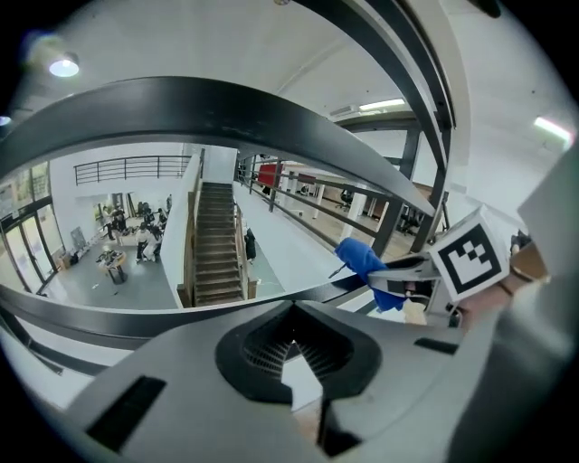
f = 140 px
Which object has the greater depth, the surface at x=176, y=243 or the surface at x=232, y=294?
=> The surface at x=232, y=294.
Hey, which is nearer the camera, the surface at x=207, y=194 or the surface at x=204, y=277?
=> The surface at x=204, y=277.
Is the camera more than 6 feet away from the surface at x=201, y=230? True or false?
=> True.
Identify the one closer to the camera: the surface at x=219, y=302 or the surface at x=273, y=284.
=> The surface at x=219, y=302.
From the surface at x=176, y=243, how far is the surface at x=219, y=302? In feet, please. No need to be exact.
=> About 6 feet.
